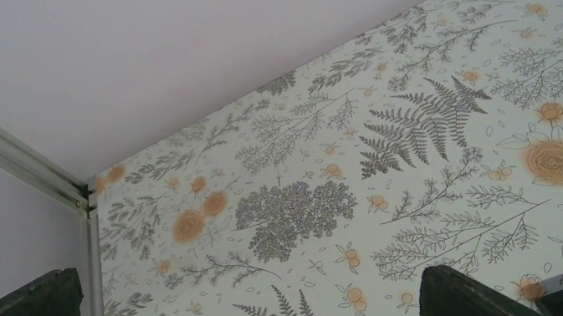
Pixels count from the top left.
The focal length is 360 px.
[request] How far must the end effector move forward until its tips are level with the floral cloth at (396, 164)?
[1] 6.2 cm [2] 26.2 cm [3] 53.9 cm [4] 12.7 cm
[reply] 2
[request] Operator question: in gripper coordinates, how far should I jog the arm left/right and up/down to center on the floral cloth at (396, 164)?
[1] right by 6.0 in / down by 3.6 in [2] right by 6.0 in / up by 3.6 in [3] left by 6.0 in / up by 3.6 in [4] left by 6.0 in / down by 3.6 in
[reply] 1
